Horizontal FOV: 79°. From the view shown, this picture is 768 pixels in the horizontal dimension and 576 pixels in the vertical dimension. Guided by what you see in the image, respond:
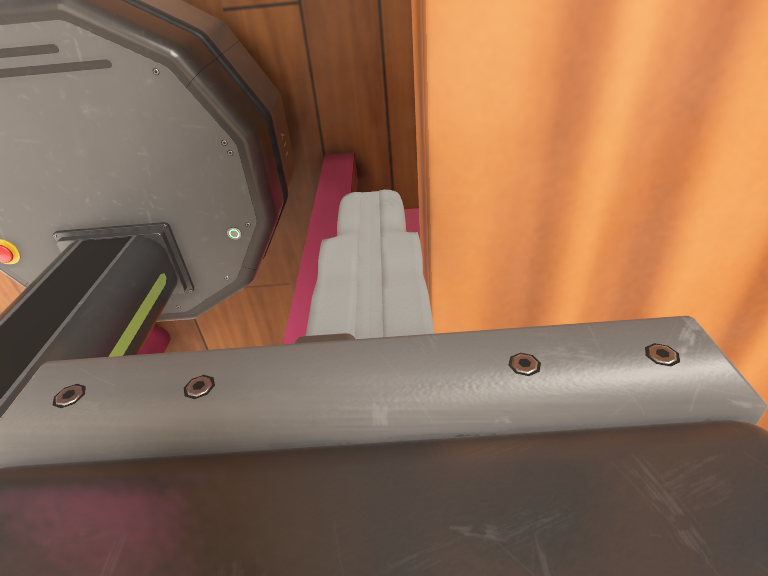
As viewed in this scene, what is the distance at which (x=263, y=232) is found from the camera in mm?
741

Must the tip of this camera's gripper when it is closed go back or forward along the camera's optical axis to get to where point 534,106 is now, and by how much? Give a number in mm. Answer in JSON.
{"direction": "back", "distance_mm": 19}

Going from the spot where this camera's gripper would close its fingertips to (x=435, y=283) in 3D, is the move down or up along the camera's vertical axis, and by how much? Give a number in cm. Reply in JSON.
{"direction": "down", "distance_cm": 2.3}

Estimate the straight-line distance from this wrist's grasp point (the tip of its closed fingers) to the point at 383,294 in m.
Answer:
0.06

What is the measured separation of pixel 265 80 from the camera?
792 mm

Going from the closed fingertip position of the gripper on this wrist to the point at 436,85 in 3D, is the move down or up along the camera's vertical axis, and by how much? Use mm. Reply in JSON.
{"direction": "up", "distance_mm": 36}

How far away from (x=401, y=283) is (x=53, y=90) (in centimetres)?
70.5

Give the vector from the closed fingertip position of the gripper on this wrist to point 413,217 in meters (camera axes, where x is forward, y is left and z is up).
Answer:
(0.619, -0.053, 0.093)

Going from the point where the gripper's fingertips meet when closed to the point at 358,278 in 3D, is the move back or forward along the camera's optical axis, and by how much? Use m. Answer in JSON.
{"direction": "back", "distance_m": 0.046}

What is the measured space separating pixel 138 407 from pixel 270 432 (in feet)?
0.07

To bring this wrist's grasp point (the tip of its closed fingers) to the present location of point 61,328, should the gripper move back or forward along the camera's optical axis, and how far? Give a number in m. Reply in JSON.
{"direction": "forward", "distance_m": 0.383}

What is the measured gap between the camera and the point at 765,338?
0.20 m

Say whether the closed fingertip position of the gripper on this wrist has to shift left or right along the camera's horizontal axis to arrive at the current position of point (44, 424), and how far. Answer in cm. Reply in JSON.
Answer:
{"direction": "left", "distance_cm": 4.6}

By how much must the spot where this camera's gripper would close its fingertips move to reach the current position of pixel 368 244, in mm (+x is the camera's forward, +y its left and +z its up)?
(-33, 0, -12)

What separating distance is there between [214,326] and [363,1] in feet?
2.67

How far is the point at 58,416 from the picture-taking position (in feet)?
0.23

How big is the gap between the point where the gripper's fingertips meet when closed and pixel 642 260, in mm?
104

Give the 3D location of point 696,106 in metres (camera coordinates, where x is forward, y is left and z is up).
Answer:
(0.144, -0.096, 0.056)

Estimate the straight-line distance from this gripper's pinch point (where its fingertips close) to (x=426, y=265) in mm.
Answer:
39

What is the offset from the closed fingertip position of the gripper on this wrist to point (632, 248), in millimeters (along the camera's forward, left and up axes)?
(13, -96, -10)
